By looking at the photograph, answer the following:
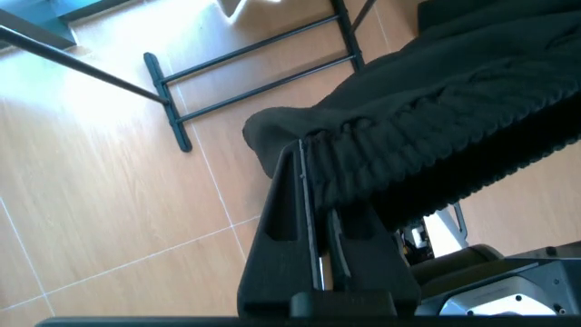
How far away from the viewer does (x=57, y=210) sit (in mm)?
1214

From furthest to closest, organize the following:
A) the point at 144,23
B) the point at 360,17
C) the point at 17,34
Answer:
the point at 144,23, the point at 360,17, the point at 17,34

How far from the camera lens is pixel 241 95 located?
1200mm

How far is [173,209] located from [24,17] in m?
0.801

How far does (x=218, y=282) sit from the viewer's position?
4.151ft

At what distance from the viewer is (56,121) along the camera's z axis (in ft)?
3.912

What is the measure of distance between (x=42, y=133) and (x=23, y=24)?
416mm

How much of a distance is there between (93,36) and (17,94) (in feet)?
1.240

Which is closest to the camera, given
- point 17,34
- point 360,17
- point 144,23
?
point 17,34

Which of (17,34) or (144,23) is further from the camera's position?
(144,23)

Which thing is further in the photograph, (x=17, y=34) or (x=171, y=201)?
(x=171, y=201)

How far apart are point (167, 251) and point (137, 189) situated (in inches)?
11.26

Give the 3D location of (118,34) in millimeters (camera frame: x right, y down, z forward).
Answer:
(-662, -502, 1167)

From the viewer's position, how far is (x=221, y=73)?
120.0 cm

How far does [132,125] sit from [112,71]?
0.741 feet

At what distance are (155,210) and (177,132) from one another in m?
0.341

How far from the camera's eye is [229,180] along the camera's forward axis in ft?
4.062

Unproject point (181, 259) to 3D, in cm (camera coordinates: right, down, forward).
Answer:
(-44.6, 41.0, 125.1)

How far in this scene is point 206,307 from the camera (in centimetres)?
126.9

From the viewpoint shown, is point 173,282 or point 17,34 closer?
point 17,34

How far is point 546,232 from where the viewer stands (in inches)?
50.71

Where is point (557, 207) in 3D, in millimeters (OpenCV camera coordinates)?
(1175, 199, 1282)

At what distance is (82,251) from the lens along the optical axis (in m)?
1.228
